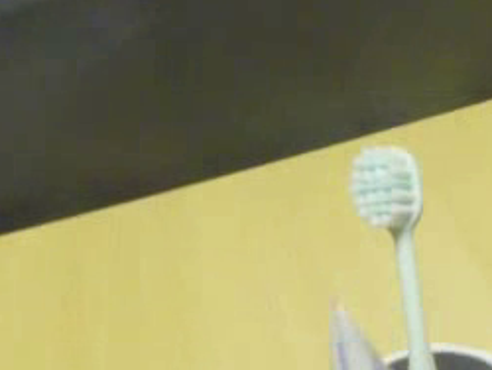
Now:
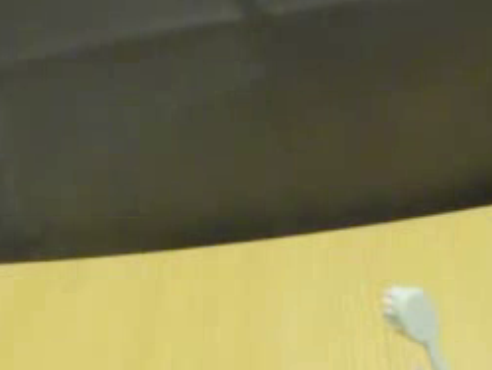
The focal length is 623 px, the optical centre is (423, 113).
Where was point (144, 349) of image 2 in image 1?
[83, 317]
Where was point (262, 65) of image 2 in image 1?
[147, 21]
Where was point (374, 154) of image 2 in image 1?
[266, 96]
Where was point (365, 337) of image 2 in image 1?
[286, 278]
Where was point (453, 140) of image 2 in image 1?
[341, 74]
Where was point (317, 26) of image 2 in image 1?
out of view
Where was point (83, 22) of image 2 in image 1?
out of view
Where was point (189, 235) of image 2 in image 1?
[99, 197]
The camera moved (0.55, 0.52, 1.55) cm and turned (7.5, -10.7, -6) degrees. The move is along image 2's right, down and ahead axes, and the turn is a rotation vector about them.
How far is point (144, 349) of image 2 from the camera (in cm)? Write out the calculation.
Same point in image 1: (83, 317)
Lens distortion: too large to triangulate
Depth ≈ 36.5 cm
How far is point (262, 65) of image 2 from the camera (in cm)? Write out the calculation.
Same point in image 1: (147, 21)
Lens distortion: too large to triangulate
Depth ≈ 56.5 cm
